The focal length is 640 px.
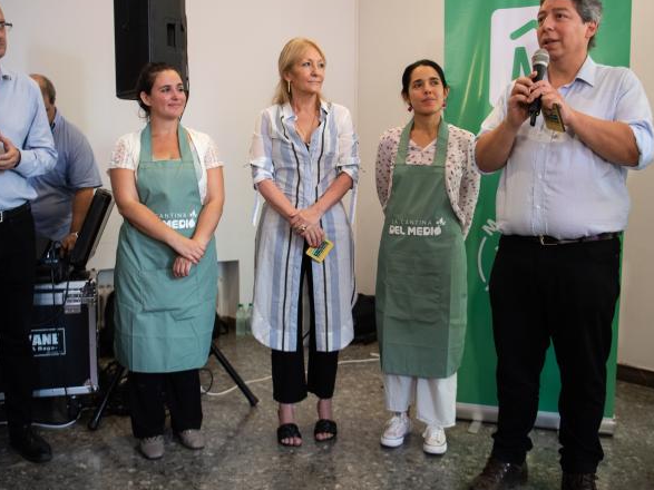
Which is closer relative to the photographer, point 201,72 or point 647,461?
point 647,461

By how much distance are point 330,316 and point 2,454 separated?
1.40 m

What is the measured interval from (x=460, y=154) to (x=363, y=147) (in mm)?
2449

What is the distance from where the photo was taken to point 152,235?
242cm

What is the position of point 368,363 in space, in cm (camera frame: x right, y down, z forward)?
(25, 72, 389)

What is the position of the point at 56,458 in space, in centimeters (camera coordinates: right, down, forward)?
(-106, 83, 257)

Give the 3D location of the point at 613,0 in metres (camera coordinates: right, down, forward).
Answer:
(1.16, -0.99, 2.55)

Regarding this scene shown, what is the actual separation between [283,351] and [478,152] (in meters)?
1.10

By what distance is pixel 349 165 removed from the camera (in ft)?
8.46

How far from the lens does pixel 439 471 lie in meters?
2.38

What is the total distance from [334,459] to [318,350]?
425 millimetres

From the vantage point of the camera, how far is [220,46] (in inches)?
173

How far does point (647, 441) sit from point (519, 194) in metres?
1.40

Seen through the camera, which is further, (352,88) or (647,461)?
(352,88)

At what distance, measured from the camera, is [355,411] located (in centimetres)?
306

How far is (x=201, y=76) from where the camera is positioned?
431 cm

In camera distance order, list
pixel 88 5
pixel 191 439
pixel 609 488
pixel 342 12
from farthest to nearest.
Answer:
pixel 342 12 > pixel 88 5 > pixel 191 439 > pixel 609 488

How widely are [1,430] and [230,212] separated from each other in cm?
211

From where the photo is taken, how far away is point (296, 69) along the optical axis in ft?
8.21

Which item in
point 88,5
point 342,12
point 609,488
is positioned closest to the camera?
point 609,488

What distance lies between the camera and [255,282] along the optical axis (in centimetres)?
261

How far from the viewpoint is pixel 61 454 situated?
2.60 meters

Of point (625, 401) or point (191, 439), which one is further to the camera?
point (625, 401)
